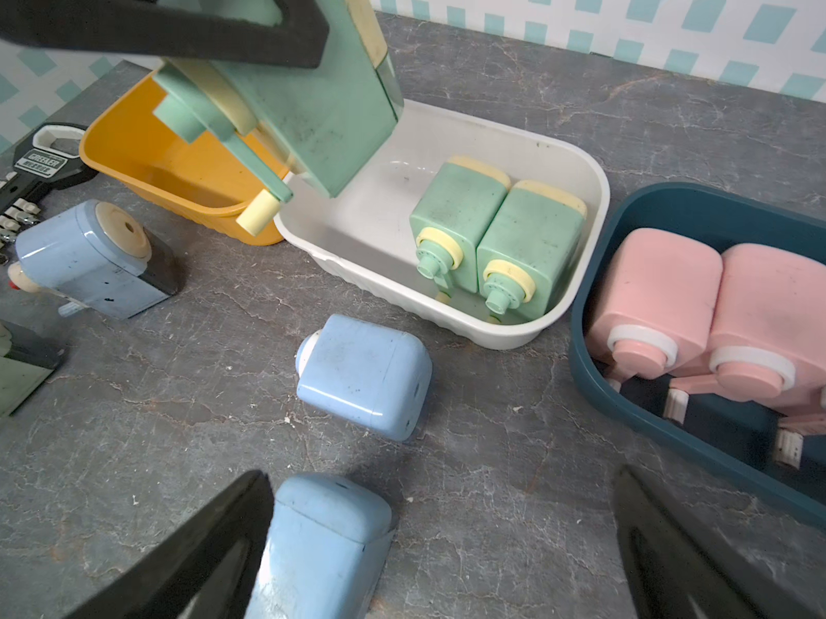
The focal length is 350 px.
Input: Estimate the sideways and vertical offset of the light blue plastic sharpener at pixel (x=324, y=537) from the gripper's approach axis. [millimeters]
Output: left 55 millimeters, then down 79 millimeters
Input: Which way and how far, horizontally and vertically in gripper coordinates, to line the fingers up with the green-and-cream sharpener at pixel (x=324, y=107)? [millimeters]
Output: left 49 millimeters, then up 90 millimeters
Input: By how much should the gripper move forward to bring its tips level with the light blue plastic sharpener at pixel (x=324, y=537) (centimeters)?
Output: 3.7 centimeters
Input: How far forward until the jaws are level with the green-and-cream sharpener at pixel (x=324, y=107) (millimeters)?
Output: 100 millimeters
